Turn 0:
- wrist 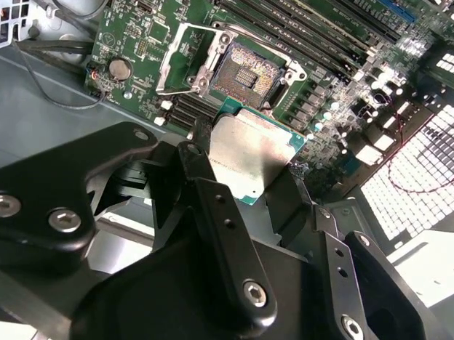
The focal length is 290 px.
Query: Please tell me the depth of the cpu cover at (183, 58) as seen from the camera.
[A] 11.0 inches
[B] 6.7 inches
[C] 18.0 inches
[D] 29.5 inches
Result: [A]
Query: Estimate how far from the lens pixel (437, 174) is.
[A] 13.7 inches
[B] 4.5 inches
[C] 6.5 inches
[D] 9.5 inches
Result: [D]
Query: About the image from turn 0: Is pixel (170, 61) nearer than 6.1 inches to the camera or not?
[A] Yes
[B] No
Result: [B]
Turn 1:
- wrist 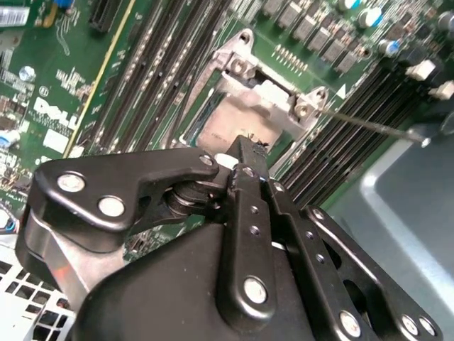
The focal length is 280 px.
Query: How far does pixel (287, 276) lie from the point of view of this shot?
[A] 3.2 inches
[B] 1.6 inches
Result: [A]
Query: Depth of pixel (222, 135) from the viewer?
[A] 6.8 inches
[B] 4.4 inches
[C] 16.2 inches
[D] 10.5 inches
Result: [A]
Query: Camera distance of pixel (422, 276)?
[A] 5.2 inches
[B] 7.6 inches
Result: [A]
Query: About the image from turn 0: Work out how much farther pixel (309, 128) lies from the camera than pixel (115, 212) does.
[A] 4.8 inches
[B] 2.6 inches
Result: [A]
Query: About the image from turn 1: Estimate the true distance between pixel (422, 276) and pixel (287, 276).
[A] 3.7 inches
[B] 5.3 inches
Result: [A]
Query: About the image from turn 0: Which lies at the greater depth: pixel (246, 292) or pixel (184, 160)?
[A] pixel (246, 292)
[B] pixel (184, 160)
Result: [B]
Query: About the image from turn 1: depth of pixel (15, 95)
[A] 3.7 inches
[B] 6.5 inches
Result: [B]
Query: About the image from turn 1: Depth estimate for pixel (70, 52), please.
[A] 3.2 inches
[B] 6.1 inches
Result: [B]
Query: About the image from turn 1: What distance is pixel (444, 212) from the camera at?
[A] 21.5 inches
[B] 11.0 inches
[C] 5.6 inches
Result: [C]
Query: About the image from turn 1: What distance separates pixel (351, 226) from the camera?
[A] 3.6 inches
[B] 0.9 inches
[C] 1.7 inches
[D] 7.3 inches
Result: [D]
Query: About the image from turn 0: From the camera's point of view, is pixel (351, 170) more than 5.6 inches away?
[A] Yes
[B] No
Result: [A]
